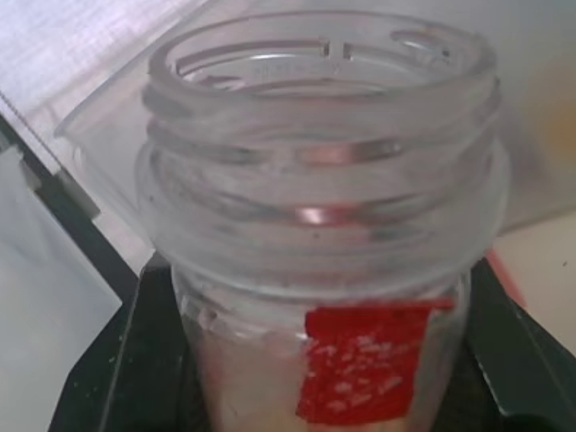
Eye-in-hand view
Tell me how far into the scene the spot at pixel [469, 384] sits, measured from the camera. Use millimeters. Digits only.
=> 64
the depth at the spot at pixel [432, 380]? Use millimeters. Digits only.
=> 63
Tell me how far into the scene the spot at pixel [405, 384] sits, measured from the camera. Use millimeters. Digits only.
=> 60
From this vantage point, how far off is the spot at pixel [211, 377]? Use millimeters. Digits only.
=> 63
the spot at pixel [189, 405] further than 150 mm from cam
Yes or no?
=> no
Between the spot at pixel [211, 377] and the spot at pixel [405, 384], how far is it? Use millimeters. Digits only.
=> 21
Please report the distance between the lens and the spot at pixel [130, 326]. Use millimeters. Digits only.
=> 65
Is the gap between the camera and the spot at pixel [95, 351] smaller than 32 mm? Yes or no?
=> no
